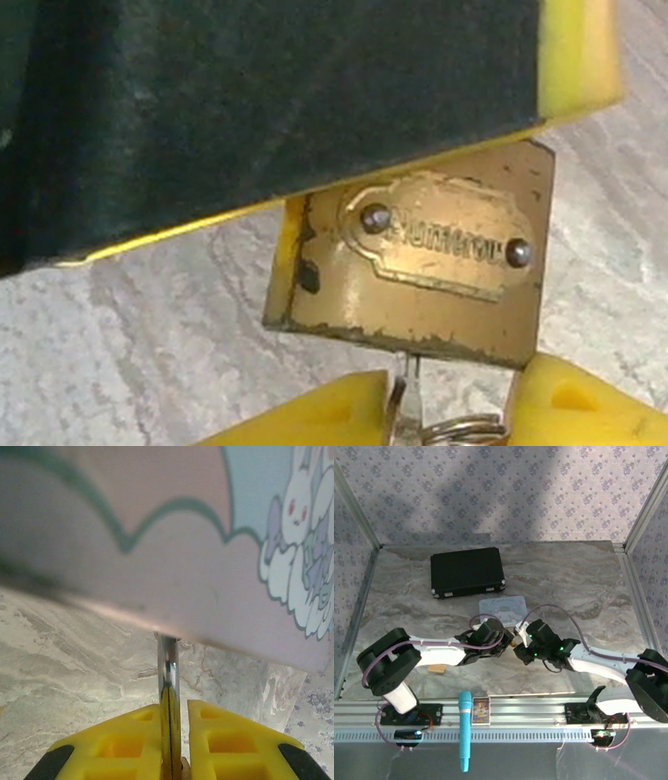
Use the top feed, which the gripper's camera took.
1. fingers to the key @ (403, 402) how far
1.1 cm.
